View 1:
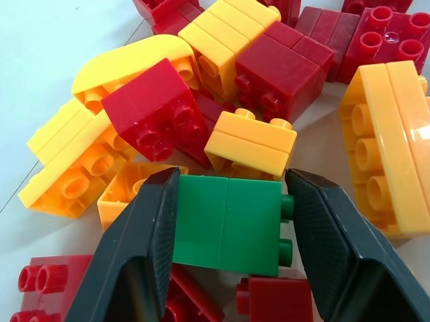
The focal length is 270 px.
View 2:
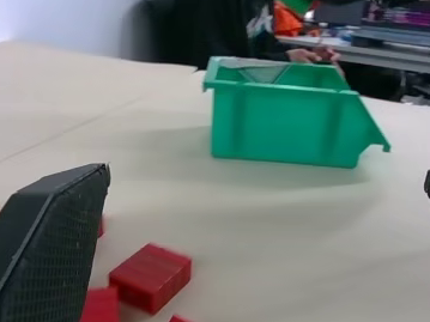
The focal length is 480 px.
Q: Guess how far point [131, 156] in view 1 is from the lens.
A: 5.1in
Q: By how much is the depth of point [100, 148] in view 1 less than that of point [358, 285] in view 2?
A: 6.6in
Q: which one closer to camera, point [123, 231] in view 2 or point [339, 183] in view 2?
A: point [123, 231] in view 2
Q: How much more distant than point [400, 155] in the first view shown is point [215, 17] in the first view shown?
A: 1.6in
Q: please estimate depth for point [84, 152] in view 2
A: 17.9in
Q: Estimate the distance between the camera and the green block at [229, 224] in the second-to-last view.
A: 3.6in
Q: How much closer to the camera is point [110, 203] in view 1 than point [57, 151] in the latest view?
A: 13.7in
